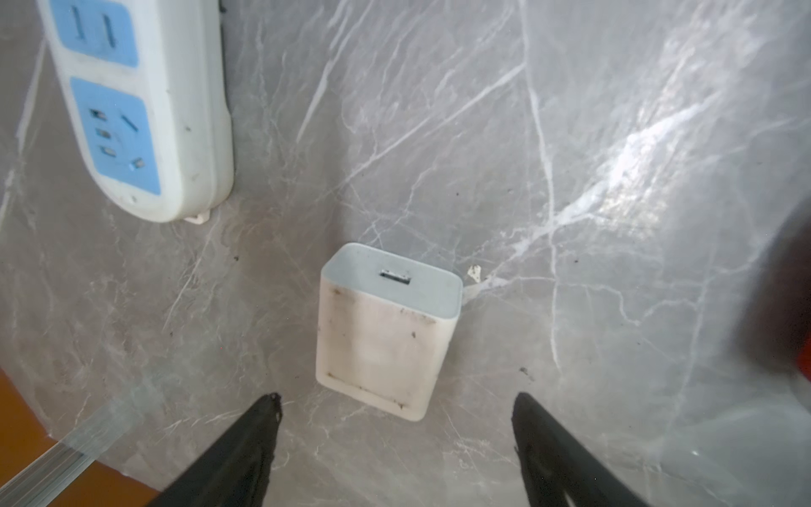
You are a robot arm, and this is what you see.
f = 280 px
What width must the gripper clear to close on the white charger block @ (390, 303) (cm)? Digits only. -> 5.0
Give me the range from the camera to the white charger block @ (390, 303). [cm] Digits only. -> 10.0
